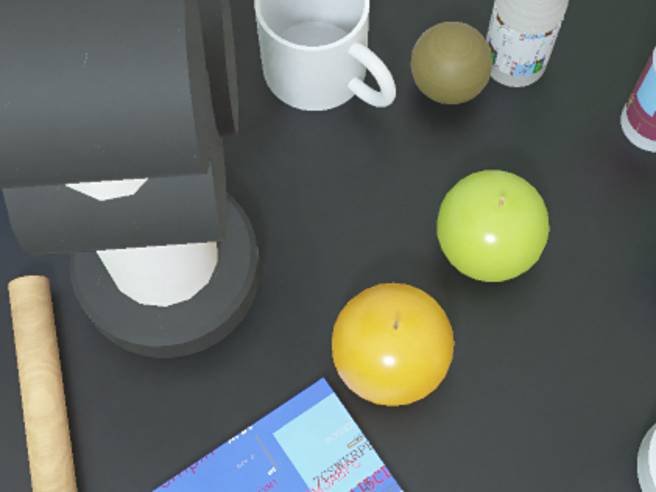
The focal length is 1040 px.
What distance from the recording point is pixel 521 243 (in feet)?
2.09

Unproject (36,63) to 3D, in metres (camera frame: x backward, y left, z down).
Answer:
(-0.422, 0.115, -0.072)

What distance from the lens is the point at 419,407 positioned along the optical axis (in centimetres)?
66.0

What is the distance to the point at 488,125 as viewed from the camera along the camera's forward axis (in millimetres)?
734

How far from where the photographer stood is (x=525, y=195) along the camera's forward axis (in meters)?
0.65

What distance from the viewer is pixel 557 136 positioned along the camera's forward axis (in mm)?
730

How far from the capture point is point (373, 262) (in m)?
0.70

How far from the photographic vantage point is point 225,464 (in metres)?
0.64

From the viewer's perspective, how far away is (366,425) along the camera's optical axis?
2.154 feet

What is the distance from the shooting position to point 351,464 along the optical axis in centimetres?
63.9
